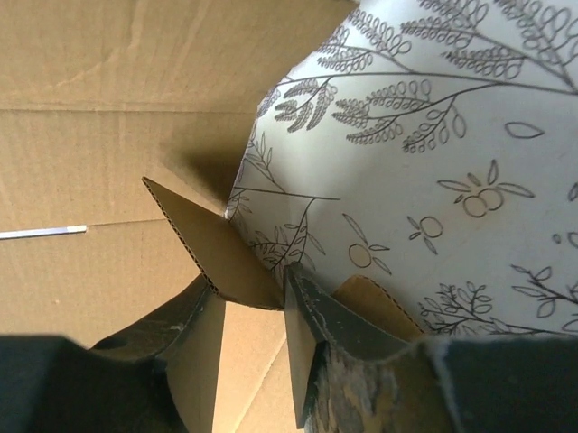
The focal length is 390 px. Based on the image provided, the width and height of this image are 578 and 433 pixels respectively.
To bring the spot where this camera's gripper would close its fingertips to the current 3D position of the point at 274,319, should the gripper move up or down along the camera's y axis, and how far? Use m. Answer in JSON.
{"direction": "down", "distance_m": 0.026}

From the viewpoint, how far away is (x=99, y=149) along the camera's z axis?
0.133 m

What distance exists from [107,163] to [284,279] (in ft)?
0.253

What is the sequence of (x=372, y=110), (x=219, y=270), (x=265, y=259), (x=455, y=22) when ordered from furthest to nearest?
(x=265, y=259)
(x=219, y=270)
(x=372, y=110)
(x=455, y=22)

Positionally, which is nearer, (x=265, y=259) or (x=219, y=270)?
(x=219, y=270)

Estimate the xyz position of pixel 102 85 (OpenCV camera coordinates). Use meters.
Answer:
(-0.059, -0.041, 0.118)

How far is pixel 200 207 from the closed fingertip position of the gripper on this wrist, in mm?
34

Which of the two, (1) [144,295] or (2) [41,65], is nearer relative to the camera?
(2) [41,65]

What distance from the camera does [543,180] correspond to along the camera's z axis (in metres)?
0.079

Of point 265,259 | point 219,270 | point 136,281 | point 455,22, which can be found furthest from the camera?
point 136,281

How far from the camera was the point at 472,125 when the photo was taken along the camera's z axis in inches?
3.38

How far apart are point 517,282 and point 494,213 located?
16 millimetres

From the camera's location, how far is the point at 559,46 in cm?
7.1

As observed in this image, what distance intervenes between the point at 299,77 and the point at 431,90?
0.044 m

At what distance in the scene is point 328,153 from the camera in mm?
120

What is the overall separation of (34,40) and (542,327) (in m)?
0.145

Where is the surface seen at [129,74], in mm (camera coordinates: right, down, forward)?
(-50, -45, 119)

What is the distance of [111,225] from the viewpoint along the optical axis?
15.7 cm

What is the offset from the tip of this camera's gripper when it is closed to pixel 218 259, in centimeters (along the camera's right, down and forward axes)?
(-1.1, -0.5, -1.5)

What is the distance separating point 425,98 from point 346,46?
0.027 metres

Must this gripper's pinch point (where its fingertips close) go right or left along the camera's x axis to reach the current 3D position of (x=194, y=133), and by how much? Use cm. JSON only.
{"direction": "left", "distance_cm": 2.1}

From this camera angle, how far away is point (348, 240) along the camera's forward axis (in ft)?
0.408

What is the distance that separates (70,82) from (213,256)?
7.1 centimetres

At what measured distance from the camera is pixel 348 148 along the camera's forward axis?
114 millimetres

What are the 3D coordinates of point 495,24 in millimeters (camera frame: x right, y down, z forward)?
(39, -36, 77)

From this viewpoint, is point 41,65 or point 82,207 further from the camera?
point 82,207

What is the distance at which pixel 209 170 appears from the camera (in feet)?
0.510
